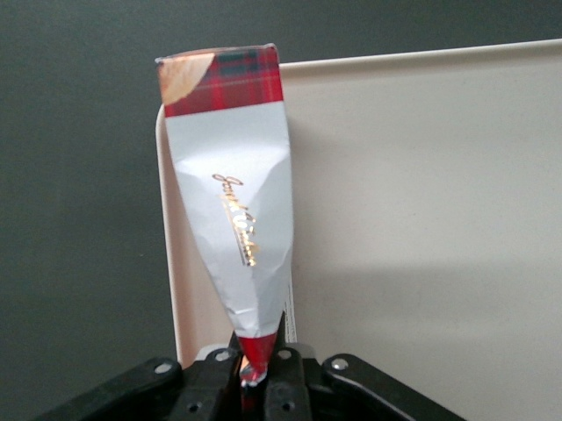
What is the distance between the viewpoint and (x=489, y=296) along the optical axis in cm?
20.4

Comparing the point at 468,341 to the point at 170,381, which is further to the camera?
the point at 468,341

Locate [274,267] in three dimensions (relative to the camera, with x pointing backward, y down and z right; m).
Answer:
(-0.111, 0.017, -0.003)

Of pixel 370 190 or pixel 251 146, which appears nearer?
pixel 251 146

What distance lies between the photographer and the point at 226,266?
4.24 inches

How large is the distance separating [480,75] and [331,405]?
0.196 m

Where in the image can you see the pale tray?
(421, 220)

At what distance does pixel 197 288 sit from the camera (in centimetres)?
20.3

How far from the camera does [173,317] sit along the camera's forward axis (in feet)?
0.655

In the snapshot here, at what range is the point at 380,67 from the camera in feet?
0.645

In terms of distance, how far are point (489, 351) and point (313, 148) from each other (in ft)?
0.531

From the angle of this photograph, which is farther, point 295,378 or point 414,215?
point 414,215

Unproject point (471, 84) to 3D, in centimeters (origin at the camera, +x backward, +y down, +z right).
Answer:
(-19.8, -7.6, 11.0)

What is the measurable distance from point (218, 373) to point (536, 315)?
199mm

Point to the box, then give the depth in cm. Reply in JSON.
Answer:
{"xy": [230, 202], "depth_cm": 10.6}

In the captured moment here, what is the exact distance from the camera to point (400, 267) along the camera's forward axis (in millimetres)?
203

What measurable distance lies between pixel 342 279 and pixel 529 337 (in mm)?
119

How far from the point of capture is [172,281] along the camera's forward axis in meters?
0.197

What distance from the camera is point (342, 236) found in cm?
20.3
